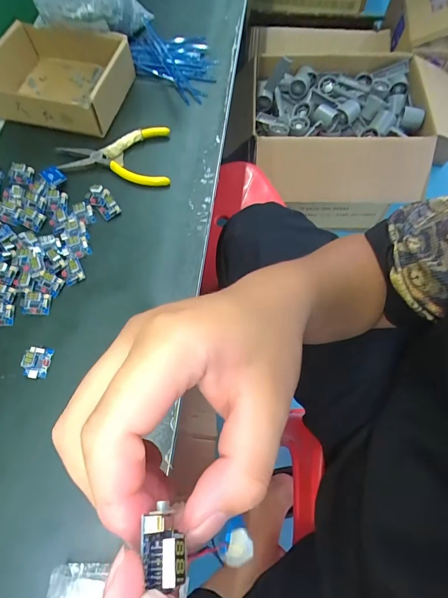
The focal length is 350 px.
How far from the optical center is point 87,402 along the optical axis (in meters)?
0.134

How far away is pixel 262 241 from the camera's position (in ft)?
1.585

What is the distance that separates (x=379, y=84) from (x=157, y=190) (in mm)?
983

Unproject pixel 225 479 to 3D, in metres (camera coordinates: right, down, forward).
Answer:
(0.001, 0.066, 0.128)

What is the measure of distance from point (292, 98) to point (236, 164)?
16.38 inches

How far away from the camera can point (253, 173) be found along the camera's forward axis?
82.4cm

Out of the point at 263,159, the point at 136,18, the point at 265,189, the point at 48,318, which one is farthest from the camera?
the point at 263,159

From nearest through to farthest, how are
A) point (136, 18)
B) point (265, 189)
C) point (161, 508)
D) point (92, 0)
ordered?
point (161, 508) → point (92, 0) → point (136, 18) → point (265, 189)

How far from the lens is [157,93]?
53.2cm

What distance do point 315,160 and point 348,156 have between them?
0.294ft

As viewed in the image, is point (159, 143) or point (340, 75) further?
point (340, 75)

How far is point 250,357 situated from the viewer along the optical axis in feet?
0.489

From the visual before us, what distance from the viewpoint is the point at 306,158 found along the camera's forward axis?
0.971 m

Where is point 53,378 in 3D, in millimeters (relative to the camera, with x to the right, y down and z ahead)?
(-169, 79, 346)

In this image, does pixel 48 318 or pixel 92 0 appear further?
pixel 92 0

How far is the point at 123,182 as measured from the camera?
0.445 metres

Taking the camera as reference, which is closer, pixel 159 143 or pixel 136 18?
pixel 159 143

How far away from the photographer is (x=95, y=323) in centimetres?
36.9

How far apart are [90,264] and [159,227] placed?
0.091 metres

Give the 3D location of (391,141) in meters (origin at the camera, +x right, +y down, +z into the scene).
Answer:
(0.450, -0.424, 0.937)

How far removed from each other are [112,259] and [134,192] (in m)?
0.099

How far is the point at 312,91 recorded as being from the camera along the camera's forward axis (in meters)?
1.073

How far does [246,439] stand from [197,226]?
1.046ft
